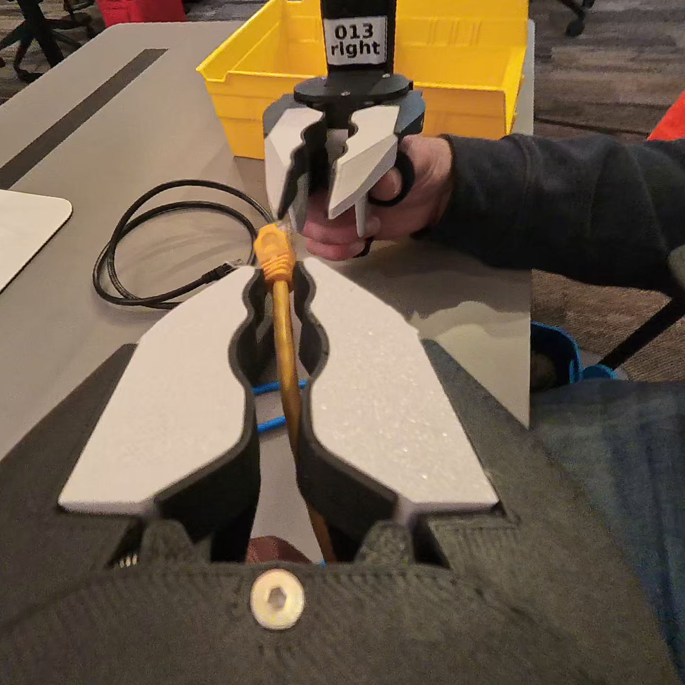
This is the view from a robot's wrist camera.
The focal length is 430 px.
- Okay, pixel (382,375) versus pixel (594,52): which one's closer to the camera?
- pixel (382,375)
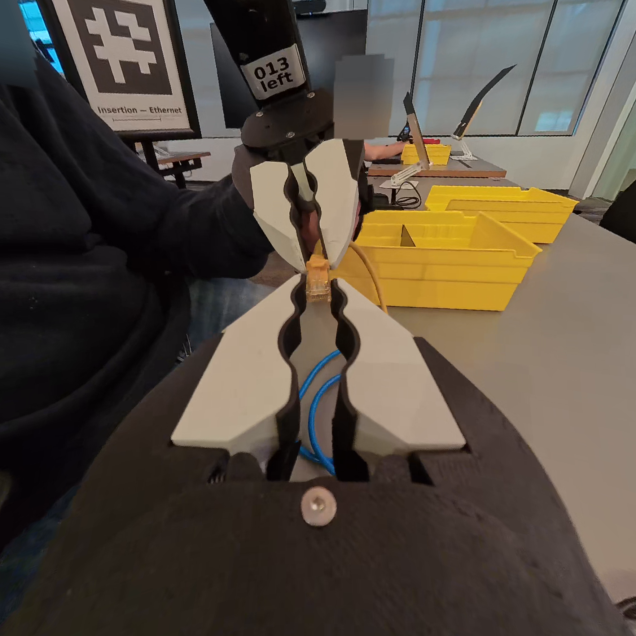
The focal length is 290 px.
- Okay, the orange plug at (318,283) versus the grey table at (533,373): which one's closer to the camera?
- the orange plug
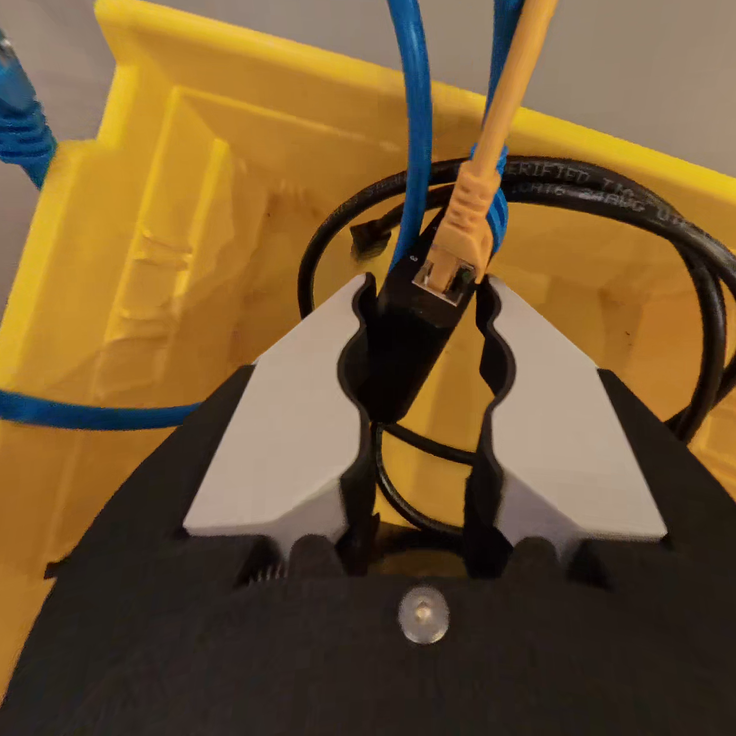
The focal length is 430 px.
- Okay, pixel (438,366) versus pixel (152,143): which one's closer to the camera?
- pixel (152,143)
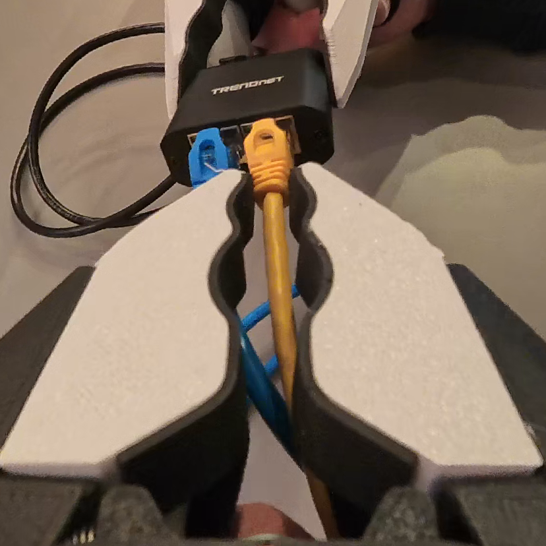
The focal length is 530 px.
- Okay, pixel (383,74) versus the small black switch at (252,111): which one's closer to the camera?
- the small black switch at (252,111)
